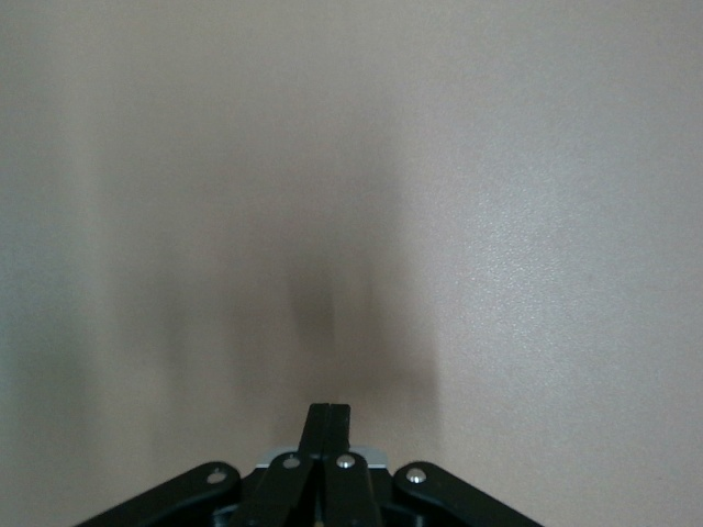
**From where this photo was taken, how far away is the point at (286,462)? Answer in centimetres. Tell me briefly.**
Close to 11.7cm.

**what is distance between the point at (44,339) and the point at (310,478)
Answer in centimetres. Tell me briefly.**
They're about 12.8cm apart.

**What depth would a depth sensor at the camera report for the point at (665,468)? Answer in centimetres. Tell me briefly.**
Roughly 14.7cm from the viewpoint.

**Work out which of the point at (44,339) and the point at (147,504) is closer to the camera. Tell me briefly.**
The point at (147,504) is in front.

